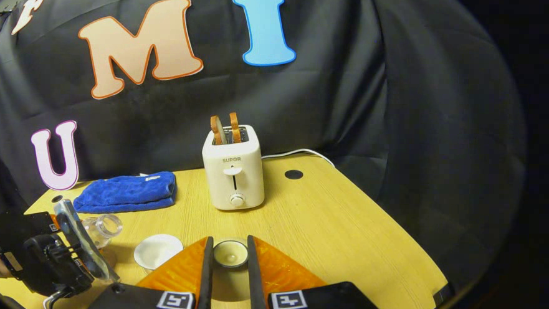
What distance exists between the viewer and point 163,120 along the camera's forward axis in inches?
22.38

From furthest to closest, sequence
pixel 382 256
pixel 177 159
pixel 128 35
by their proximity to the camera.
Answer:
1. pixel 177 159
2. pixel 128 35
3. pixel 382 256

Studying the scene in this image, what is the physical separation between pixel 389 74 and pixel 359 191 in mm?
514

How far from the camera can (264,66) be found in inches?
22.38

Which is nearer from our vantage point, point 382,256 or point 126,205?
point 382,256

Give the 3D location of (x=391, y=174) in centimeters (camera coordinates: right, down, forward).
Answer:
(48.0, 8.9, 70.4)

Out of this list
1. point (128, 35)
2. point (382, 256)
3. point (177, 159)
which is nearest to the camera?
point (382, 256)

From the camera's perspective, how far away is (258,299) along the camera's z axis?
0.229ft

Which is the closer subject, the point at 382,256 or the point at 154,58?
the point at 382,256

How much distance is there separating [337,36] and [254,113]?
429 millimetres

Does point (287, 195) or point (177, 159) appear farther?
point (177, 159)

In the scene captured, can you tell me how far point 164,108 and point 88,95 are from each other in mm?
299

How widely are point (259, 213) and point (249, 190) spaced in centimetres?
6.9

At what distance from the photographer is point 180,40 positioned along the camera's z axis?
18.27 inches

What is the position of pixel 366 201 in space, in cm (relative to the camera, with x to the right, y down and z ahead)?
(23.2, 12.6, 44.3)

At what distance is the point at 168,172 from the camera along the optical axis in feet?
2.02

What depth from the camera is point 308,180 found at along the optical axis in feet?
1.84

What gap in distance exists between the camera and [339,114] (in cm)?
65.8

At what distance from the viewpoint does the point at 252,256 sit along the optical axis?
112 millimetres

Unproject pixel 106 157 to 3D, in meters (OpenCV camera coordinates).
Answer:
(-0.610, 0.015, 0.544)

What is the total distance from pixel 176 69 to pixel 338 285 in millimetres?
655

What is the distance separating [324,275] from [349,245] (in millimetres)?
85

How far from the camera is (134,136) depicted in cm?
55.8
